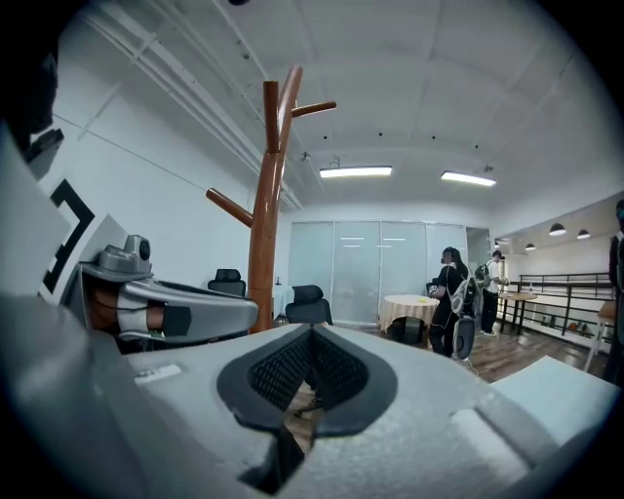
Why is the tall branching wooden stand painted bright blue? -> It isn't blue; the stand is brown.
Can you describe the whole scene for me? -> This is a wide fisheye view of a bright indoor room with white walls, a pale ceiling and frosted glass panels at the back. A brown wooden stand with branch-like arms rises near the middle, with dark office chairs behind it and people standing near a round table on the right. Grey and black gripper parts fill the foreground.
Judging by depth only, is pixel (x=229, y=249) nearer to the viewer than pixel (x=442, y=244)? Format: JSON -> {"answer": true}
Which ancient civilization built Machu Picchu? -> The Inca
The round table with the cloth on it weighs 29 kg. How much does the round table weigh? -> 29 kg
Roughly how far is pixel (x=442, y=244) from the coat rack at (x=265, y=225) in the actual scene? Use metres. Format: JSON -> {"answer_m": 4.09}
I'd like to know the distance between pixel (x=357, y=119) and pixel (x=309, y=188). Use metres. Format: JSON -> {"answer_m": 2.07}
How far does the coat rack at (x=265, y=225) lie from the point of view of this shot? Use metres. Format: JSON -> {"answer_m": 0.17}
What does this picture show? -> It shows a room with a brown branching wooden stand, office chairs, frosted glass panels and a few people, seen from behind a grey and black gripper.
